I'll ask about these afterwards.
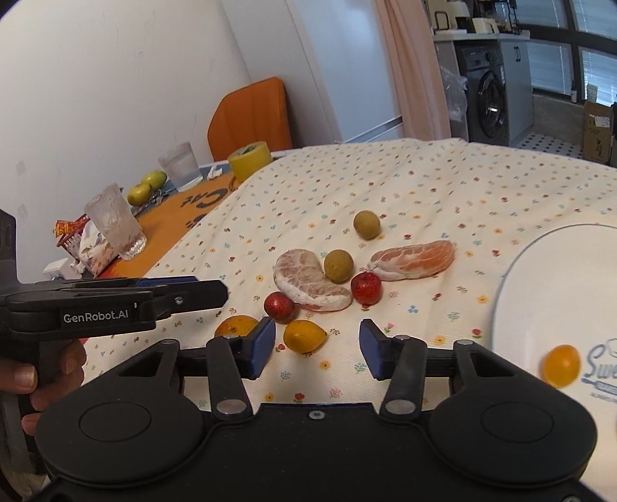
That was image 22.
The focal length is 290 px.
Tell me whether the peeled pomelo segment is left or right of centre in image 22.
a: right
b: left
a: right

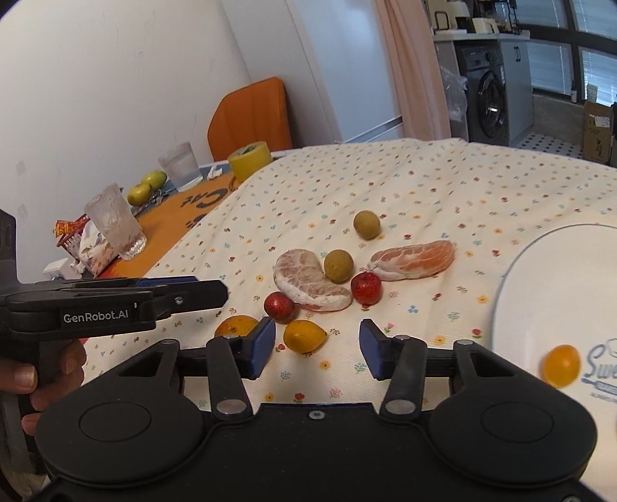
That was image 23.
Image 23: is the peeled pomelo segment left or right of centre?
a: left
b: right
b: right

